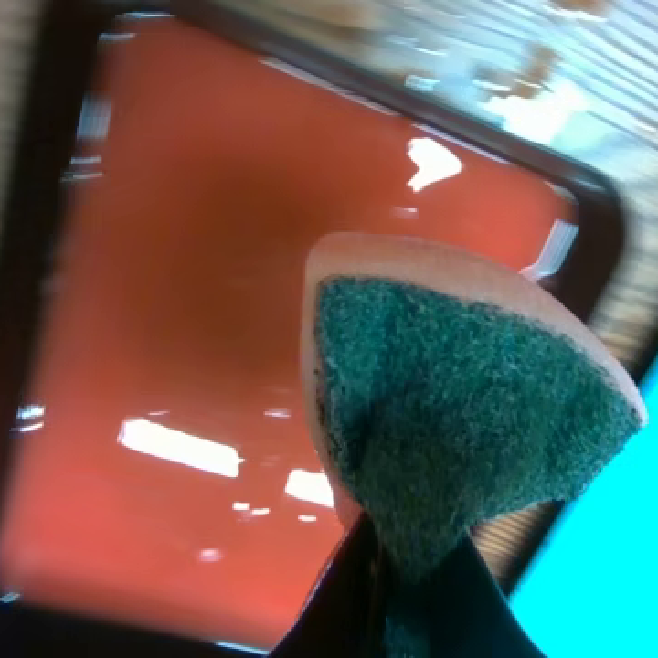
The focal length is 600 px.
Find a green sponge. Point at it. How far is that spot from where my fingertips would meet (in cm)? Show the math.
Where the fingertips would meet: at (399, 540), depth ≈ 9.5 cm
Green sponge: at (474, 417), depth ≈ 8.1 cm
Forward = object depth − fingertip depth = 8.1 − 9.5 = -1.4 cm
Right of the fingertips ≈ 1.0 cm
Down from the fingertips ≈ -2.2 cm
Distance = √(forward² + right² + down²) = √((-1.4)² + 1.0² + (-2.2)²) = 2.8 cm
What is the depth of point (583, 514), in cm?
27.6
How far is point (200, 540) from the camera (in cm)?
26.1
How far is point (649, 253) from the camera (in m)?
0.235
